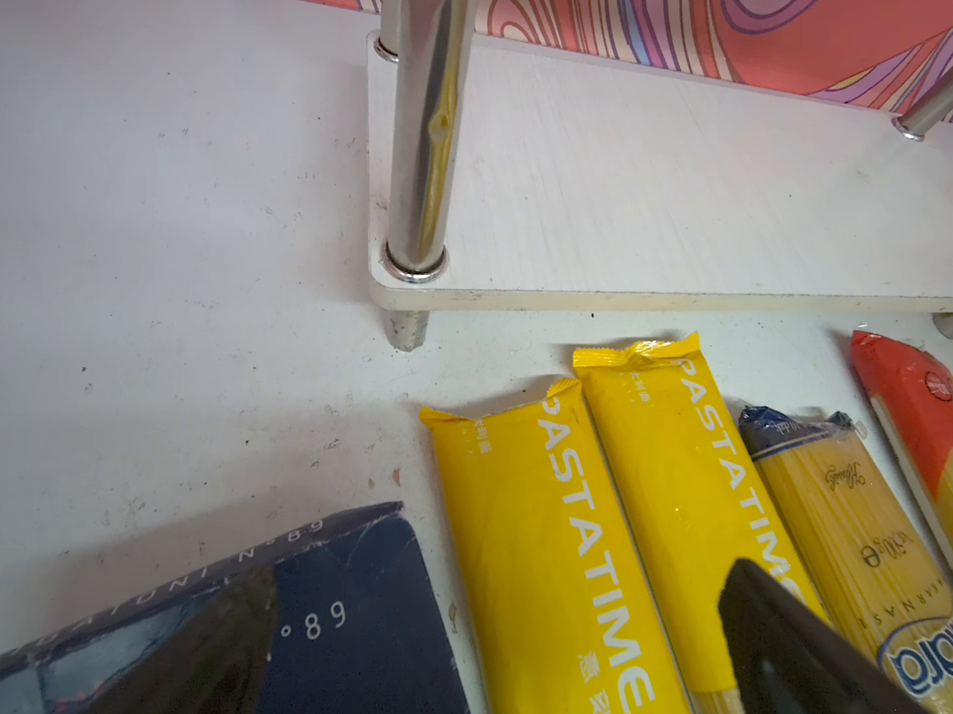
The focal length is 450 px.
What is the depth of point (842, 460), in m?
0.263
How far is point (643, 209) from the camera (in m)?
0.270
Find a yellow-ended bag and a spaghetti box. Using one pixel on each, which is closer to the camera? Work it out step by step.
Yellow-ended bag: pixel (579, 665), depth ≈ 17.9 cm
Spaghetti box: pixel (287, 645), depth ≈ 13.3 cm
Comparison: 13.3 < 17.9
Closer to the camera: spaghetti box
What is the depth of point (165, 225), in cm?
26.6
